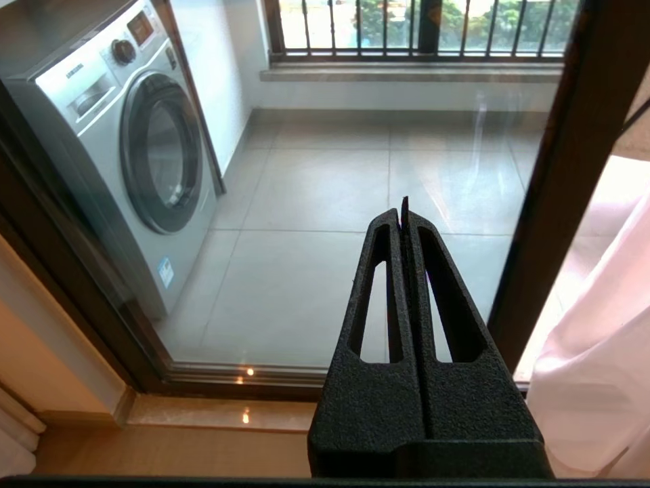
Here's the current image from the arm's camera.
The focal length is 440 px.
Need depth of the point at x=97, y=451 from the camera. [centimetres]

121.8 cm

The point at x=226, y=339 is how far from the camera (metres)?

1.189 m

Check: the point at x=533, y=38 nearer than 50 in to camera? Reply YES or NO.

YES

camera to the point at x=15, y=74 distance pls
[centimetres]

68.3 cm

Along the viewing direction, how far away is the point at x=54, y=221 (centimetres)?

81.6 cm

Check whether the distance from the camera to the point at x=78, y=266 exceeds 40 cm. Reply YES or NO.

YES

